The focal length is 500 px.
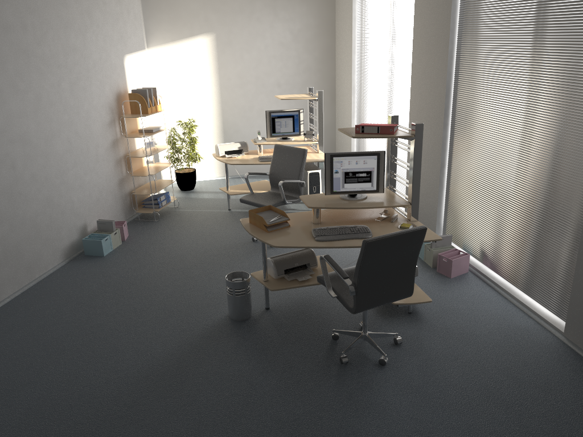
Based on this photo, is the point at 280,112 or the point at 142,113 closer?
the point at 142,113

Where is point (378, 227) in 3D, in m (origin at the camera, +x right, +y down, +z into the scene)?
(0.72, 0.08, 4.20)

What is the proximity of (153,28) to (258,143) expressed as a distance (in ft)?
8.44

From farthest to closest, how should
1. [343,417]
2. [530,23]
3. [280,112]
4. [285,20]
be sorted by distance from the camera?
[285,20], [280,112], [530,23], [343,417]

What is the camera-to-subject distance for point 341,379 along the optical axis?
3520 mm

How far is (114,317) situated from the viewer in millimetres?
4409

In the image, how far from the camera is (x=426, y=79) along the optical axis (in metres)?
5.51

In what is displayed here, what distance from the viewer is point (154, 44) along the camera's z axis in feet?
25.2

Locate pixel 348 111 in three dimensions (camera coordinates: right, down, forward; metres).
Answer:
(0.91, -1.70, 8.05)

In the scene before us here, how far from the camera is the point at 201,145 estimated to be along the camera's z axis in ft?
27.4

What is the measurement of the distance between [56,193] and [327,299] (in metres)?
3.08

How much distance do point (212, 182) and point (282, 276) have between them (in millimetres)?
4338

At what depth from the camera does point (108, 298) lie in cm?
473

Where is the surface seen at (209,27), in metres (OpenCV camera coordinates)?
(-1.26, -2.95, 7.77)

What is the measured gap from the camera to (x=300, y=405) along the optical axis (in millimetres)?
3285

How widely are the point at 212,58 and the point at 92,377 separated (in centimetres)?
565

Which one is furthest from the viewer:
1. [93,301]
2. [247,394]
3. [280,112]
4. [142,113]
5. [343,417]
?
[280,112]

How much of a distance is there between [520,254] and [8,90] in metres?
4.83

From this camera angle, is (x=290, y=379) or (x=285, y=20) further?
(x=285, y=20)

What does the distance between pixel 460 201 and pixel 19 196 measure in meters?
4.38

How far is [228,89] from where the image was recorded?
26.7 ft

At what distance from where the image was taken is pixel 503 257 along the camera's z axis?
4632mm

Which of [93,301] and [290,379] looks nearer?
[290,379]
